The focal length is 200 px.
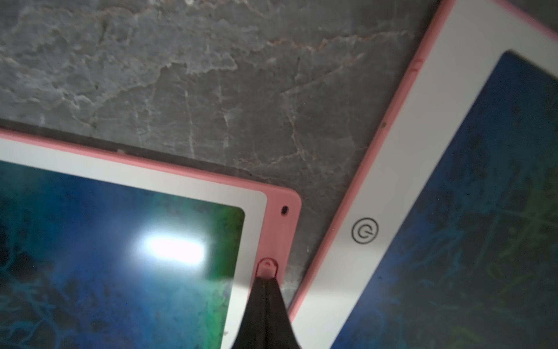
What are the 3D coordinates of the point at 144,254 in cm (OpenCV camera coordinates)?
(-5.8, 3.4, 9.0)

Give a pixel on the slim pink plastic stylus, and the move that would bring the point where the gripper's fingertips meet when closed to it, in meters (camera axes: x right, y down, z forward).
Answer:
(267, 267), offset (-0.003, -0.009, -0.001)

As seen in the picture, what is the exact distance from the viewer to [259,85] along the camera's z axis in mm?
77

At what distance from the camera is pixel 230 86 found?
0.251 feet

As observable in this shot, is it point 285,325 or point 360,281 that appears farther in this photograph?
point 360,281

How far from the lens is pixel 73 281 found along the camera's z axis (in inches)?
3.61

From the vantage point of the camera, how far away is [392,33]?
0.074m

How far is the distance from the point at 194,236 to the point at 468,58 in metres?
0.131

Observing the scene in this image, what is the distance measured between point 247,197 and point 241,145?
21 mm

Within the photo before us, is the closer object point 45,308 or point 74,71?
point 74,71

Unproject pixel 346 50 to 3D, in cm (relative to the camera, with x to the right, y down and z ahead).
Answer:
(2.9, -4.4, 7.5)

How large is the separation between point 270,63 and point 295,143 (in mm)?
30

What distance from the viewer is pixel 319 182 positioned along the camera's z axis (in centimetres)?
8.7

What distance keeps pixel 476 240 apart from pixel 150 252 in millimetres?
156

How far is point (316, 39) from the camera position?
74mm

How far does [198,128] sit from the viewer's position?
0.080 m

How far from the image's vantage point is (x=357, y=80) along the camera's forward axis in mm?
78
